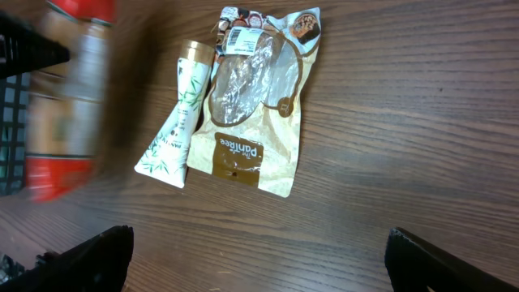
1. How far does the TCP still need to travel forward to reach the level of the pasta packet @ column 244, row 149, in inches? Reply in plain English.
Along where the gripper points, the separation between its tips and the pasta packet is 9.3 inches.
2. Tell me which way, left or right, the TCP should go for the pasta packet. Reply in plain English.
The side of the gripper that the pasta packet is on is the left.
